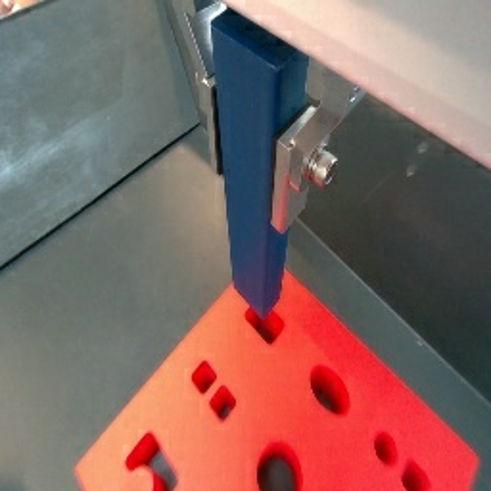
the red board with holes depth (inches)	10.2
